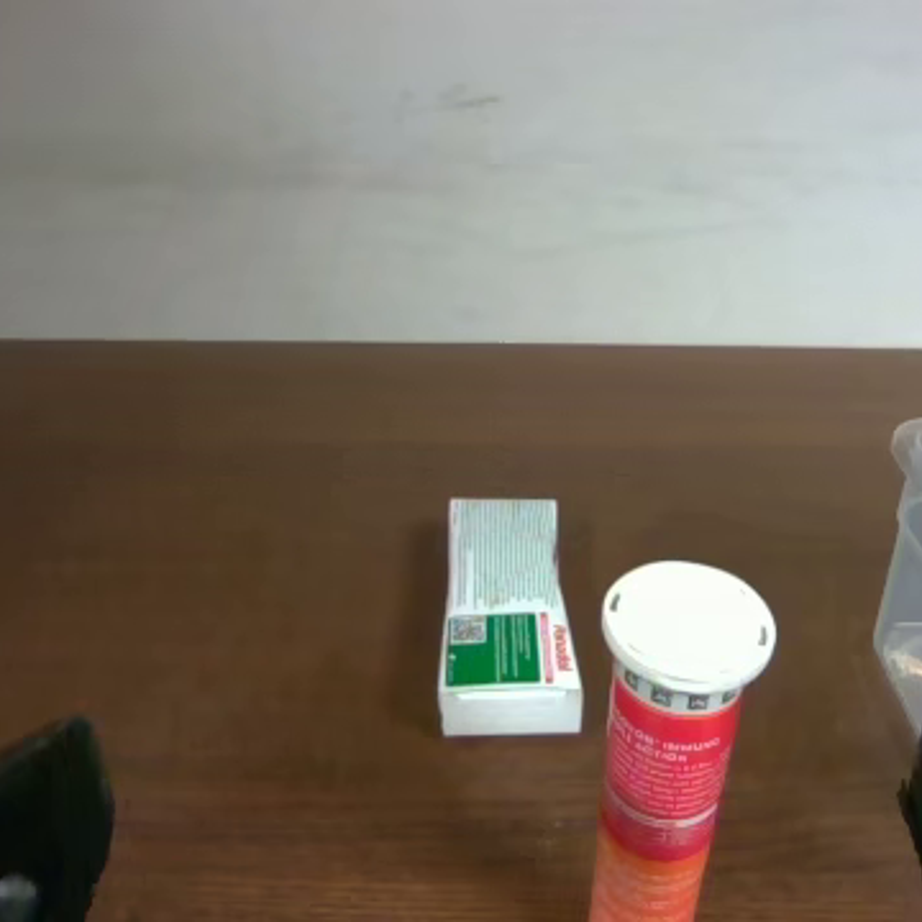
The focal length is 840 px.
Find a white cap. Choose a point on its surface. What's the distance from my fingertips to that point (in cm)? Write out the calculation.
Where the fingertips would meet: at (508, 757), depth: about 9.5 cm
White cap: at (687, 623), depth: about 16.2 cm
Ahead = object depth - fingertip depth = 16.2 - 9.5 = 6.7 cm
Right of the fingertips: about 3.4 cm
Down from the fingertips: about -0.2 cm
Total distance = sqrt(ahead^2 + right^2 + down^2) = sqrt(6.7^2 + 3.4^2 + (-0.2)^2) = 7.5 cm
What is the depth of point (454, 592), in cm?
33.3
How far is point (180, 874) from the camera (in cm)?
26.1
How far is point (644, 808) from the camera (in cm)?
17.4
